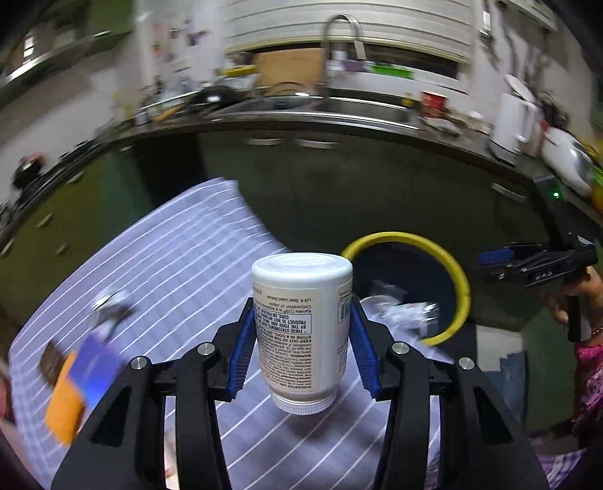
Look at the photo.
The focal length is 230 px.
The width across the white plastic bottle at (301, 332) works out to 4 centimeters.
Comparing the white plastic bottle at (301, 332) with the yellow-rimmed dark bin at (461, 279), the nearer to the camera is the white plastic bottle.
